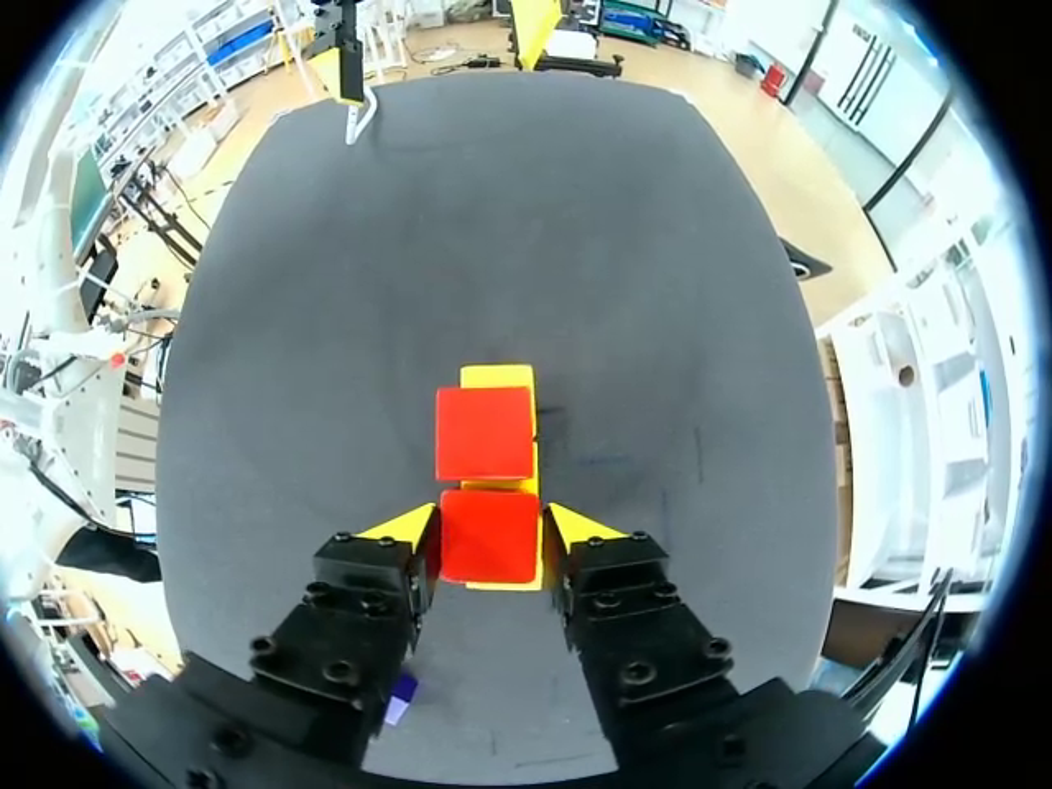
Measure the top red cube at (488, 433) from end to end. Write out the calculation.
Physical size ≈ 3.0 cm
Endpoints: (437, 435), (532, 433)
Size in the image = sqrt((532 - 437)^2 + (435 - 433)^2) = 95 px
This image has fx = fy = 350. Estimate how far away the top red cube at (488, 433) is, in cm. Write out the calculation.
Depth = focal length * physical size / size in the image = 350 * 3.0 / 95 = 11.1 cm
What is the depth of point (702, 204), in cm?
28.7
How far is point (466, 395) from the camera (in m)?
0.112
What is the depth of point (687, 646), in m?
0.048
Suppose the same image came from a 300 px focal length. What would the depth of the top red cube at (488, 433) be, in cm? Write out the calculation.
Depth = focal length * physical size / size in the image = 300 * 3.0 / 95 = 9.5 cm
